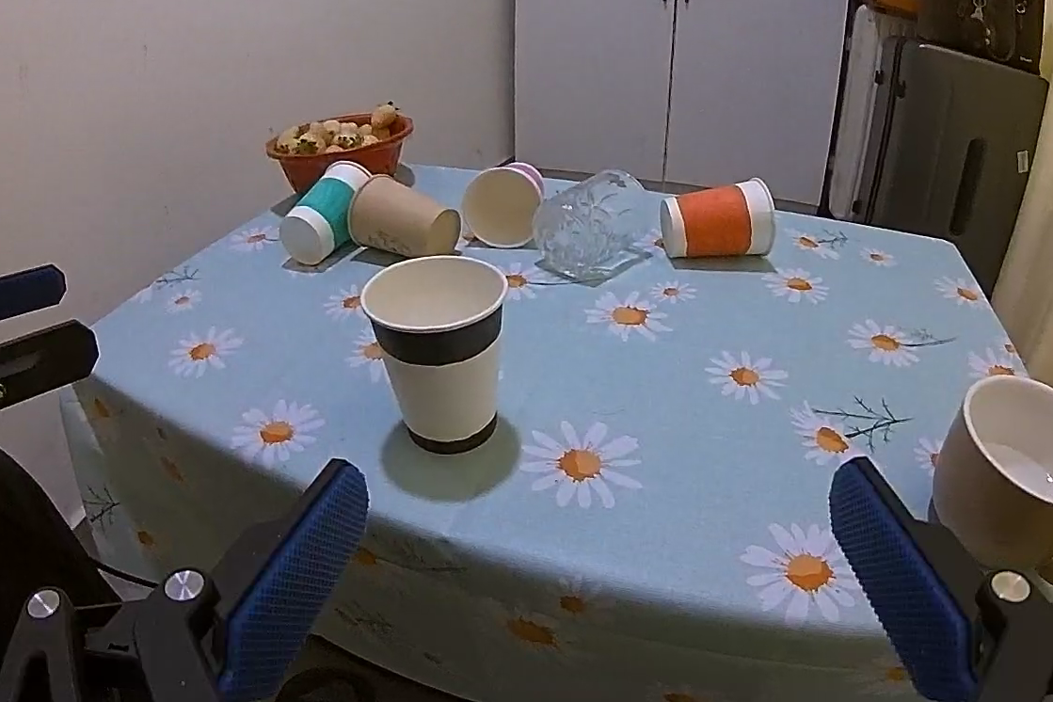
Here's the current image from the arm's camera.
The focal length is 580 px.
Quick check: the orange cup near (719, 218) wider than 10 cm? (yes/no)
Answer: No.
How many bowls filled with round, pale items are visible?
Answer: One bowl
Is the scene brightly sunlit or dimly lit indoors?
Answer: It is dimly lit indoors.
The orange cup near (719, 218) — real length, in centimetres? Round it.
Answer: About 10 cm.
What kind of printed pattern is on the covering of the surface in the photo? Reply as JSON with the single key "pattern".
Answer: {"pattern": "daisies"}
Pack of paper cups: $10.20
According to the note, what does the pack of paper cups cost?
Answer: $10.20
